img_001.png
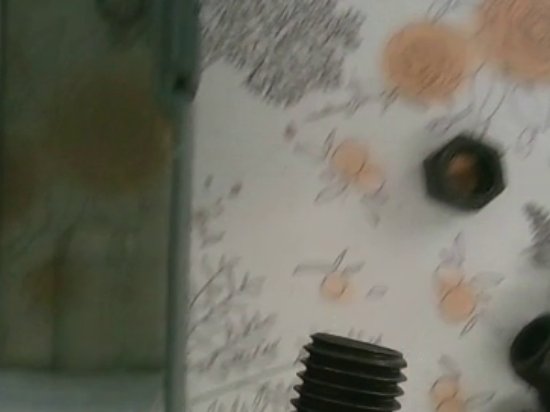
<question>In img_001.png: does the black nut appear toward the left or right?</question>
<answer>right</answer>
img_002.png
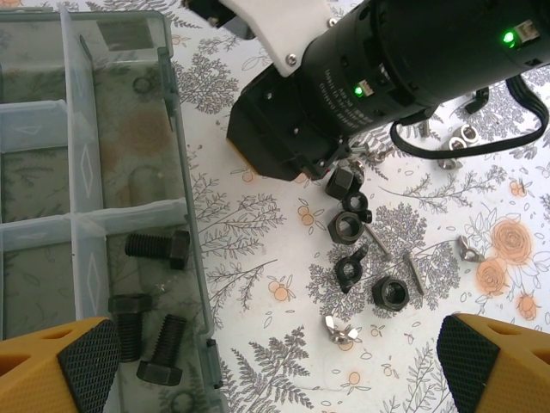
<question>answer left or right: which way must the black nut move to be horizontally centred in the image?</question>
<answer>left</answer>
